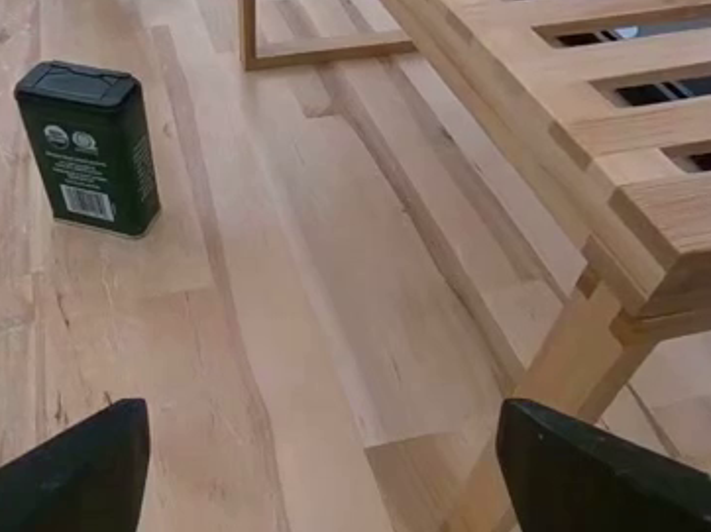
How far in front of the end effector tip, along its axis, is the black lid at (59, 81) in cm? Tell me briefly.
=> The black lid at (59, 81) is 24.6 cm ahead.
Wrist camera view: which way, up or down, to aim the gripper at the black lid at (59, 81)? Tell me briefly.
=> Up from the camera's view.
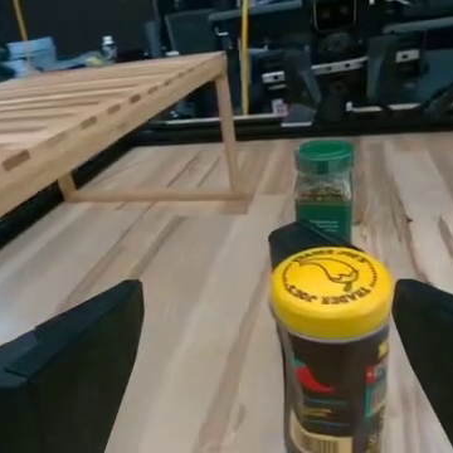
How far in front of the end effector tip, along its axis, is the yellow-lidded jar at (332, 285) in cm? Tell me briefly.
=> The yellow-lidded jar at (332, 285) is 4.6 cm ahead.
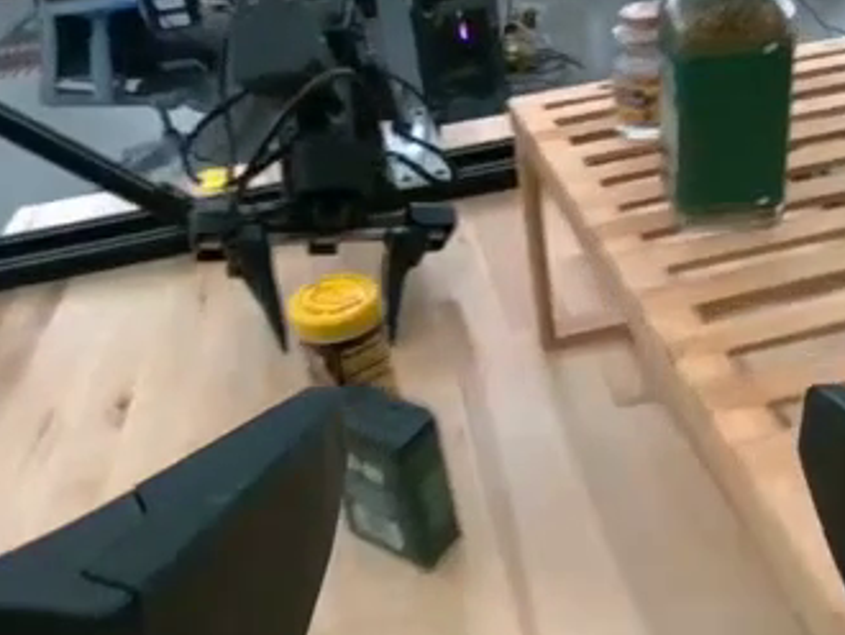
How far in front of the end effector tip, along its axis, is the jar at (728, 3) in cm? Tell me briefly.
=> The jar at (728, 3) is 20.4 cm ahead.
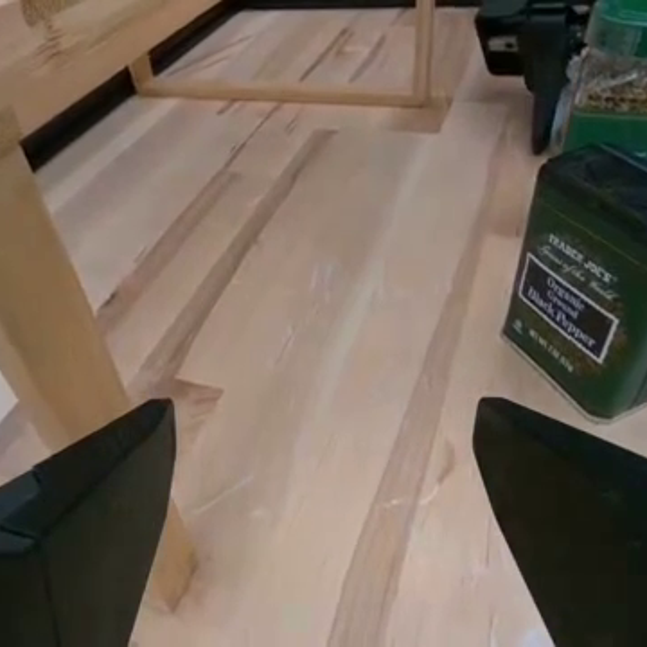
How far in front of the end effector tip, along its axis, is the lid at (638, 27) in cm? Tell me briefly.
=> The lid at (638, 27) is 14.9 cm ahead.
